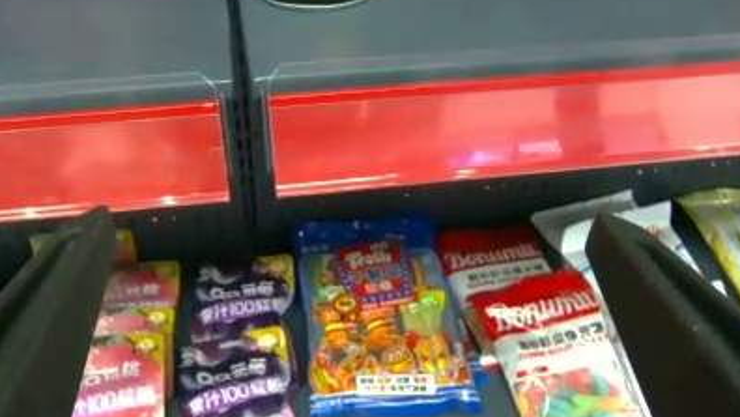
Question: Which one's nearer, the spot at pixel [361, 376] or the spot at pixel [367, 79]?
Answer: the spot at pixel [367, 79]

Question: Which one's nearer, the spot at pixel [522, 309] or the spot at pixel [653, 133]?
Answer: the spot at pixel [653, 133]

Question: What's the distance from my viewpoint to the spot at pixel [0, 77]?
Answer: 22.7 cm

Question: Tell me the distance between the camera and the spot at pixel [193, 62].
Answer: 24.1 cm

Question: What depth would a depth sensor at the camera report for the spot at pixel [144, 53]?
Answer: 24.4 cm

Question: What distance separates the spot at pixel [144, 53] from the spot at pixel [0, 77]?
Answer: 5.5 cm

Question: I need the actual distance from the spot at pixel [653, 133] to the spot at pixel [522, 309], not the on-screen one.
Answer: 39.0 cm

